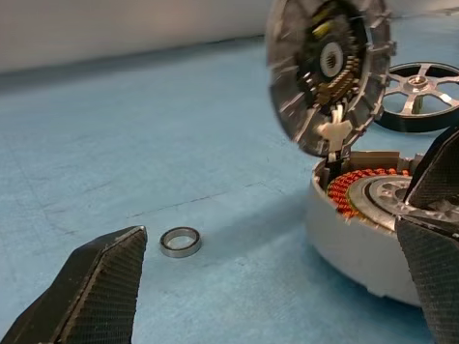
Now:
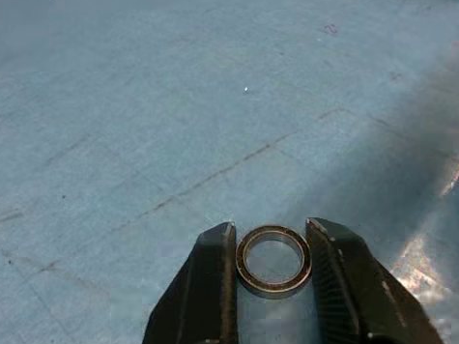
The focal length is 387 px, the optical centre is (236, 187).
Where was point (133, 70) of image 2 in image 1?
[151, 152]
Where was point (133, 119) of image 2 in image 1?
[140, 176]
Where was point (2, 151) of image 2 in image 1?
[65, 182]
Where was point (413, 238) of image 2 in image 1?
[263, 245]
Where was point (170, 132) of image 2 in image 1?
[157, 184]
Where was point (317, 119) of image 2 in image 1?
[243, 187]
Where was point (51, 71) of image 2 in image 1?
[105, 148]
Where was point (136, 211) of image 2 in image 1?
[123, 216]
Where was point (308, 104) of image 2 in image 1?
[242, 179]
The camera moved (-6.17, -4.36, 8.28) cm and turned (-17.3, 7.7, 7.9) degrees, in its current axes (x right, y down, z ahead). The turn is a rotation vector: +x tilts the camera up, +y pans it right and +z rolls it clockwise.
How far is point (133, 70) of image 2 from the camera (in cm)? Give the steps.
In image 1: (151, 152)
Lens distortion: small
Corrected for the turn = (151, 152) rotated by (17.3, -7.7, -7.9) degrees = (72, 41)
Parallax in x = 72 − 133 = -61 px
Pixels from centre = 72 − 236 = -164 px
Depth = (focal length × move right − pixels from centre × move ahead) ÷ parallax = (387 × (-6.17) − (-164) × 8.28) ÷ (-61) = (-2387.79 − (-1357.92)) ÷ (-61) = -1029.87 ÷ (-61) = 16.9 cm
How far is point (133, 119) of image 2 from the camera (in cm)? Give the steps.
In image 1: (140, 176)
Lens distortion: small
Corrected for the turn = (140, 176) rotated by (17.3, -7.7, -7.9) degrees = (66, 70)
Parallax in x = 66 − 133 = -67 px
Pixels from centre = 66 − 236 = -170 px
Depth = (focal length × move right − pixels from centre × move ahead) ÷ parallax = (387 × (-6.17) − (-170) × 8.28) ÷ (-67) = (-2387.79 − (-1407.6)) ÷ (-67) = -980.19 ÷ (-67) = 14.6 cm
